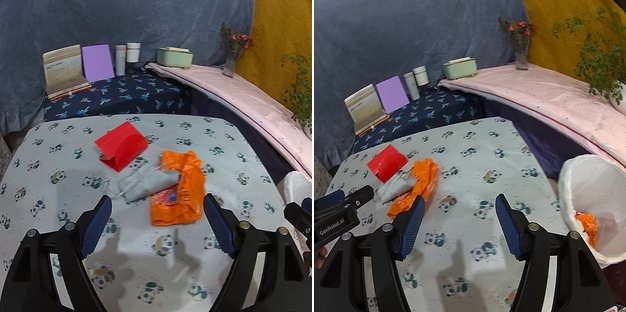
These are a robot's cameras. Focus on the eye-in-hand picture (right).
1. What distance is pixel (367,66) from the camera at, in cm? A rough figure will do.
61 cm
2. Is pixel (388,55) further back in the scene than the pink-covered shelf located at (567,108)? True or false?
true
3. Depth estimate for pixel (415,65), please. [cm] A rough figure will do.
79 cm
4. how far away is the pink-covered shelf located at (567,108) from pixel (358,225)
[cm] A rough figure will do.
67 cm
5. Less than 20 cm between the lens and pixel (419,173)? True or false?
false
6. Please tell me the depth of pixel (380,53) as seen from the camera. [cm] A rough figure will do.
61 cm
